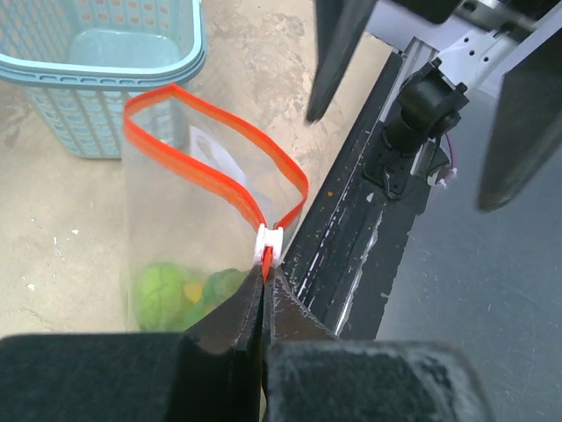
Prompt: The spot at (x=141, y=214) — depth, in meters? Format: JSON
Response: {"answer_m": 0.423}

Prompt: Which one's nearer, the spot at (x=366, y=13) or the spot at (x=435, y=258)? Format: JSON
Response: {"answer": "spot at (x=366, y=13)"}

Prompt: closer to camera: the spot at (x=421, y=287) or the spot at (x=293, y=304)? Format: JSON
Response: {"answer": "spot at (x=293, y=304)"}

Prompt: What depth would a depth sensor at the camera report for the spot at (x=516, y=191), in meters? Format: JSON
Response: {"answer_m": 0.119}

Prompt: If you measured straight from the spot at (x=508, y=180) to the spot at (x=141, y=214) with a ruler, what would you get, in meters? Format: JSON
Response: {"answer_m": 0.398}

Prompt: The spot at (x=508, y=180) — depth, in meters? Format: JSON
Response: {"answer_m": 0.119}

Prompt: Straight-line distance, the spot at (x=435, y=258) to the spot at (x=421, y=287), in meters? Format: JSON
Response: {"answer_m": 0.054}

